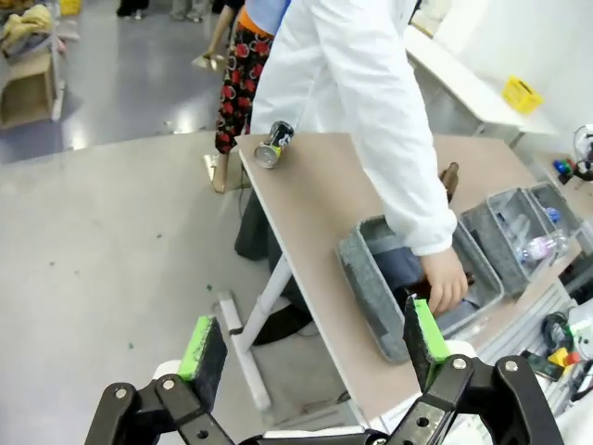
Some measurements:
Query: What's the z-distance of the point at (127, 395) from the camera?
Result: about 9.1 centimetres
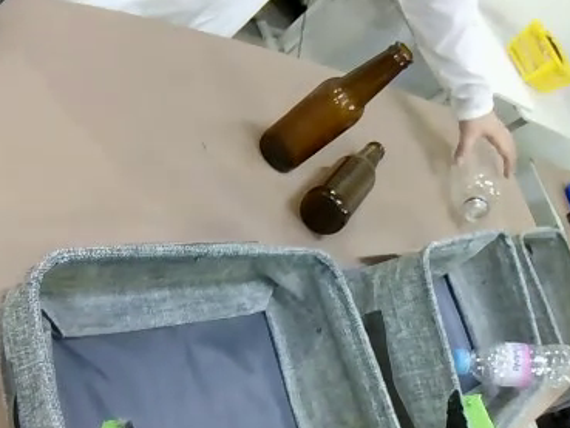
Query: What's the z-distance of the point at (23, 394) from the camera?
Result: about 28.6 centimetres
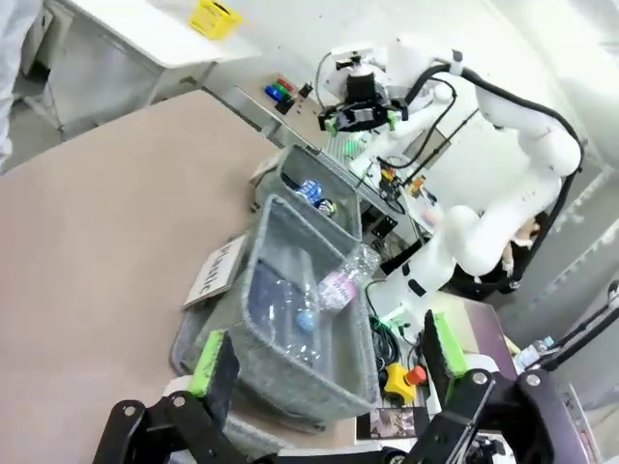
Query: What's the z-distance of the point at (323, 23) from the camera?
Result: about 264.8 centimetres
